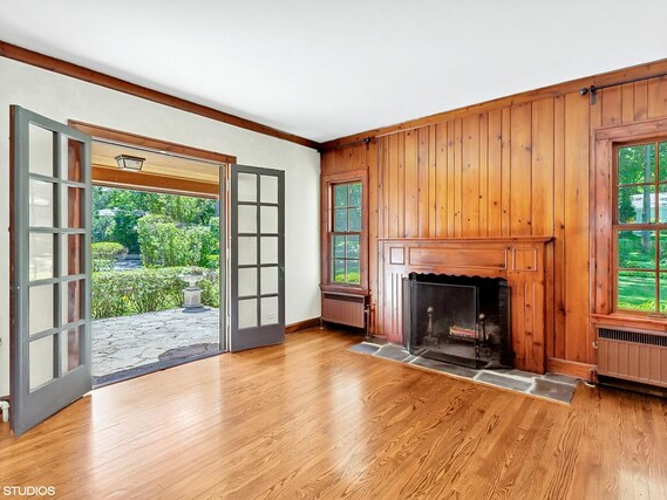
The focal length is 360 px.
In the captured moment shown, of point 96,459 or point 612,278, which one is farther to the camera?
point 612,278

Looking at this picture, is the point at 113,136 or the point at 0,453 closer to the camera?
the point at 0,453

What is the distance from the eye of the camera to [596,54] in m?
2.83

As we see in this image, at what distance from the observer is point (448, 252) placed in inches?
158

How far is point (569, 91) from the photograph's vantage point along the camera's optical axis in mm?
3358

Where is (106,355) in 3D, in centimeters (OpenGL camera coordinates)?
(-267, -124, -420)

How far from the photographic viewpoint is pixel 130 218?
8585mm

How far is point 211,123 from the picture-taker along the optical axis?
13.4ft

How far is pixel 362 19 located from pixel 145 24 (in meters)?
1.48

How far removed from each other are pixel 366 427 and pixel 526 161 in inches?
118

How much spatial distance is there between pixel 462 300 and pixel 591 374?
1.28m

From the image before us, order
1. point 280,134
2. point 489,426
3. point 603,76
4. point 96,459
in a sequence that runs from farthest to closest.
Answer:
point 280,134 → point 603,76 → point 489,426 → point 96,459

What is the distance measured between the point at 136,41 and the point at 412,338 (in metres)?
3.86

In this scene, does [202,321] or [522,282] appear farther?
[202,321]

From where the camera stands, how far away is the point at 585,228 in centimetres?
330

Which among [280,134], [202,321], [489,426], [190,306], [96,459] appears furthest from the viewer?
[190,306]

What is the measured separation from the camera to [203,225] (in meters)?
9.08

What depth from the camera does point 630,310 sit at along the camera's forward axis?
10.3 ft

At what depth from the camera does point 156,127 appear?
3.61 metres

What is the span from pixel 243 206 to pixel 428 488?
3442 mm

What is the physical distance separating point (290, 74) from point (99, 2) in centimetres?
144

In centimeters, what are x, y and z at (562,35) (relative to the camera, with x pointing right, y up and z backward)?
(164, 154, -256)

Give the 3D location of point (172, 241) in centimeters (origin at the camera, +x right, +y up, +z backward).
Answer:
(-380, 19, -845)
